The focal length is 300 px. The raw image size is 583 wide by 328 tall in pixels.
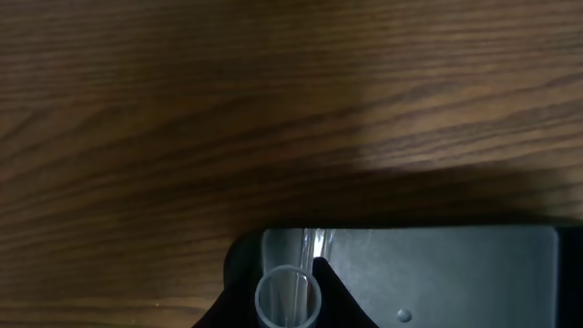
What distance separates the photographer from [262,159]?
17.3 cm

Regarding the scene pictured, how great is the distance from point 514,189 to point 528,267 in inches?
1.72

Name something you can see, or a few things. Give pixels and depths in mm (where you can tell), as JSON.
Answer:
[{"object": "black tray", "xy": [455, 264], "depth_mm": 166}, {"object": "clear test tube", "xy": [287, 296]}]

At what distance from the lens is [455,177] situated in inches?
6.48

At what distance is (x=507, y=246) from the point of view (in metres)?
0.163

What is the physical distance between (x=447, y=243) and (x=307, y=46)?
0.138 meters

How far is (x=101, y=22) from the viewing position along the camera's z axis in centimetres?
18.0

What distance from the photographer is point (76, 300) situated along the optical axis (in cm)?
19.0

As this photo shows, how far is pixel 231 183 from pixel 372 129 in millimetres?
87

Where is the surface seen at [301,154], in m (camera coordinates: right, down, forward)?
(0.010, -0.006, 0.171)

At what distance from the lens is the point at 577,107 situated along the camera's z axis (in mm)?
162

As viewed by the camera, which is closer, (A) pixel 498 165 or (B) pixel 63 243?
(A) pixel 498 165

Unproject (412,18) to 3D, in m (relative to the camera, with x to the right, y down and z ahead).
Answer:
(0.072, -0.083, 0.166)

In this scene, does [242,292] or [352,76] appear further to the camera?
[352,76]

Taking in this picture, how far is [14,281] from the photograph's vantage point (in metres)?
0.194

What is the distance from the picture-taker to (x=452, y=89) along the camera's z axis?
0.543ft

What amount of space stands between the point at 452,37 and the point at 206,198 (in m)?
0.169
